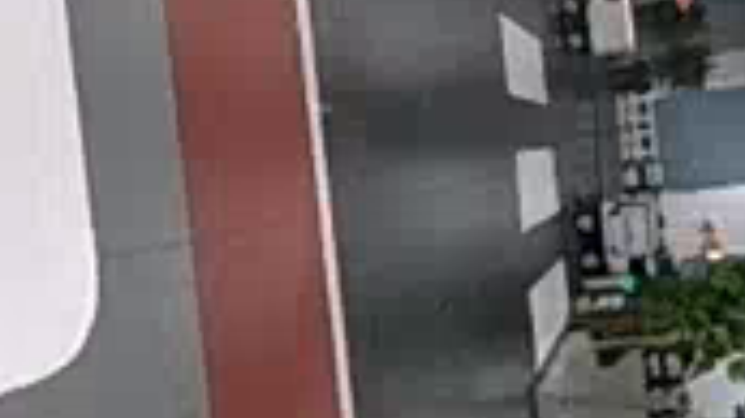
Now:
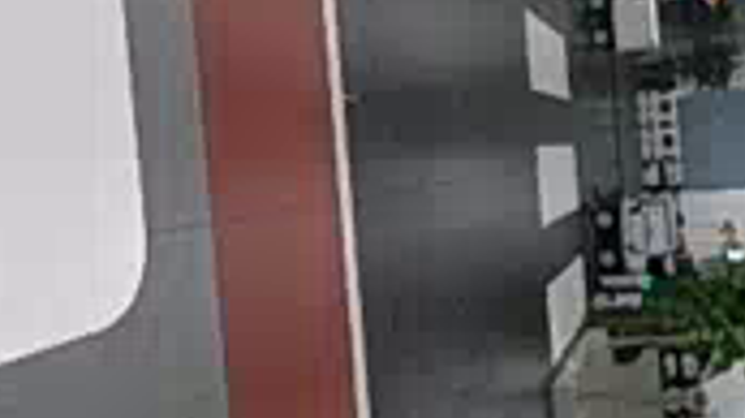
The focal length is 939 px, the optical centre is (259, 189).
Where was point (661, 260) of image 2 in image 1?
[642, 261]
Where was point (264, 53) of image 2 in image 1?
[240, 67]
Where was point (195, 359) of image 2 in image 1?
[177, 376]
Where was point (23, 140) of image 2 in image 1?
out of view
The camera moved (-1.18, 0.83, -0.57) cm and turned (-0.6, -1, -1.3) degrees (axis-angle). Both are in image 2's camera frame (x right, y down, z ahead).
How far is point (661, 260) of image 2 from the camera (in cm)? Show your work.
Match in image 1: (642, 261)
Lens distortion: small
Corrected for the turn = (642, 261) rotated by (0.6, 1, 1.3) degrees = (659, 261)
Parallax in x = 659 - 661 = -2 px, too small to triangulate
Estimated depth ≈ 871.2 cm
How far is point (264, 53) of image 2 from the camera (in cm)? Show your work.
Match in image 1: (240, 67)
Lens distortion: small
Corrected for the turn = (240, 67) rotated by (0.6, 1, 1.3) degrees = (259, 57)
Parallax in x = 259 - 264 = -5 px, too small to triangulate
Estimated depth ≈ 249.1 cm
